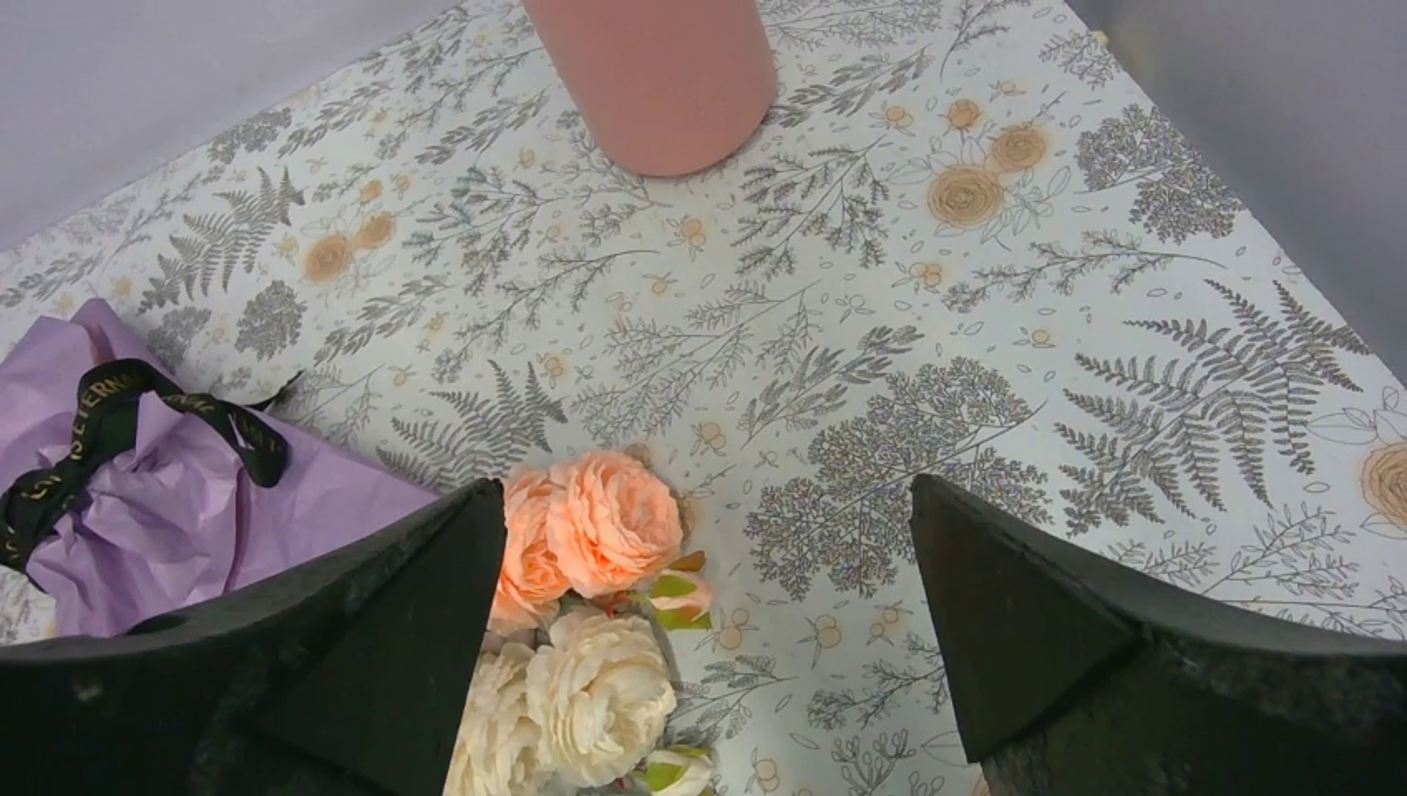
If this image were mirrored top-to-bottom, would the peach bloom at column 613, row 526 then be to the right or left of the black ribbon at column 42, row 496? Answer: right
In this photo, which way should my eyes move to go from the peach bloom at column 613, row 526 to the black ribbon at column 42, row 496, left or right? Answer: left
